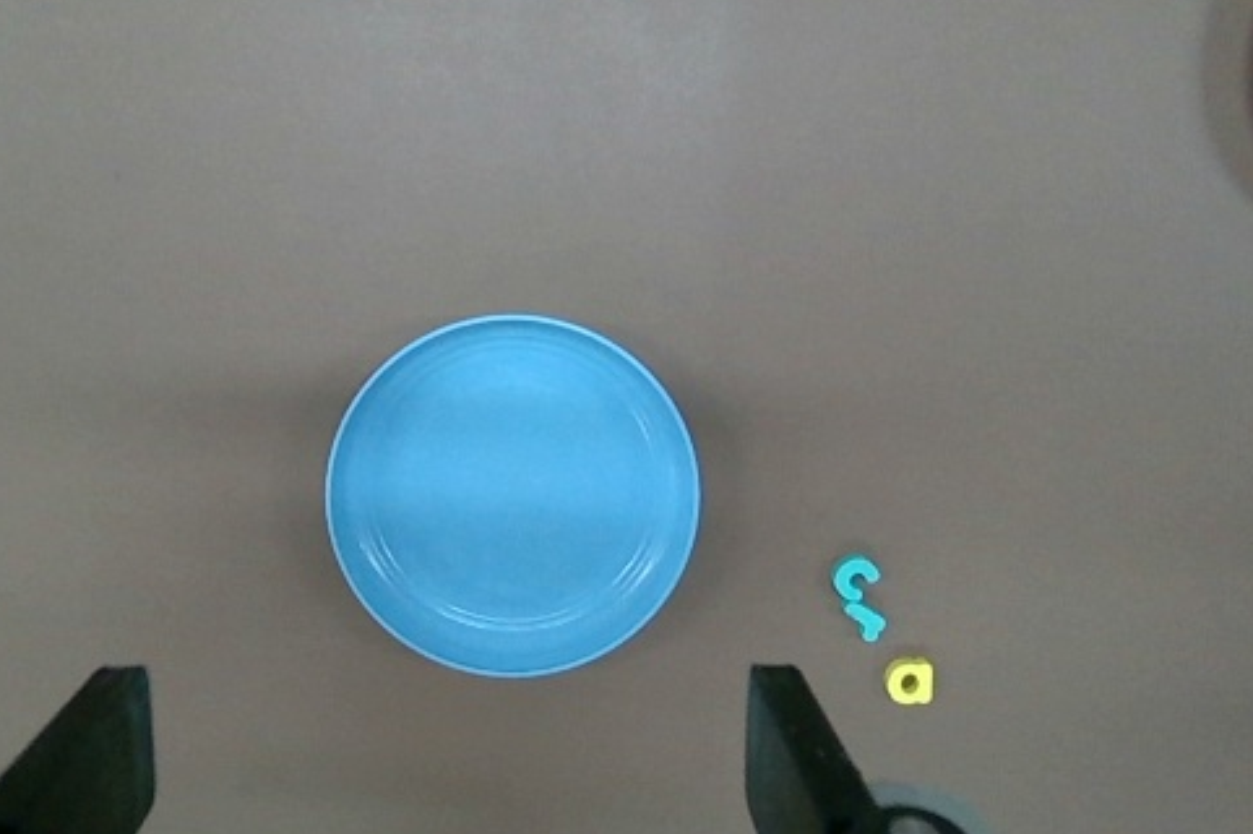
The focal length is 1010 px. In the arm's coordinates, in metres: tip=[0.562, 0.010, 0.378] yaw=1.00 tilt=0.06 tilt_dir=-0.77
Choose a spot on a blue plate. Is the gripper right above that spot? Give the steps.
Blue plate: at (511, 465)
Spot straight below the gripper: (504, 324)
Offset right in the picture ≈ 0.002 m
Offset up in the picture ≈ -0.081 m
Picture right, in the arm's axes = (cos(yaw), sin(yaw)) = (cos(1.00), sin(1.00)) = (0.540, 0.841)
Picture up, in the arm's axes = (-sin(yaw), cos(yaw)) = (-0.841, 0.540)
Move = offset right × picture right + offset up × picture up = 0.002 × (0.540, 0.841) + (-0.081) × (-0.841, 0.540) = (0.069, -0.042) m
New position = tip + move = (0.562, 0.010) + (0.069, -0.042) = (0.631, -0.032) m
Length of the move = √(0.069² + (-0.042)²) = 0.081 m
Lined up (within 0.02 m)? 0.081 ≥ 0.02, so no
